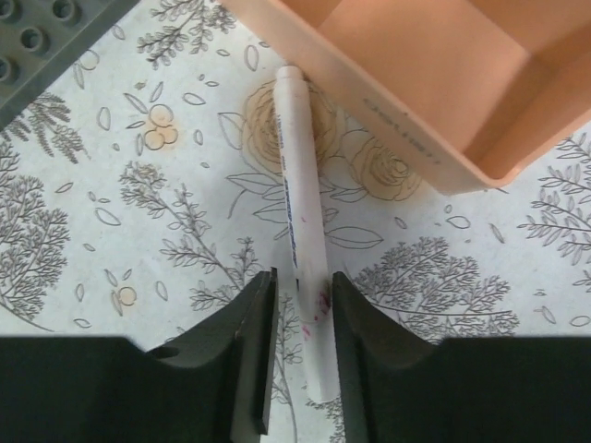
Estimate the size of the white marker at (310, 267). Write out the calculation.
Actual size ~ 12.7 cm
Endpoints: (288, 66), (325, 401)
Apparent size = sqrt((325 - 288)**2 + (401 - 66)**2) = 337 px
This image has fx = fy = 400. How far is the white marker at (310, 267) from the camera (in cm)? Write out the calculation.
Distance = focal length * actual size / apparent size = 400 * 12.7 / 337 = 15.1 cm
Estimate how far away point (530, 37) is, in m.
0.139
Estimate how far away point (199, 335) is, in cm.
8.4
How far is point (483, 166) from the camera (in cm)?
13.9
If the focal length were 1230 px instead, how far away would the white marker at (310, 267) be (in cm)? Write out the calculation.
Distance = focal length * actual size / apparent size = 1230 * 12.7 / 337 = 46.4 cm
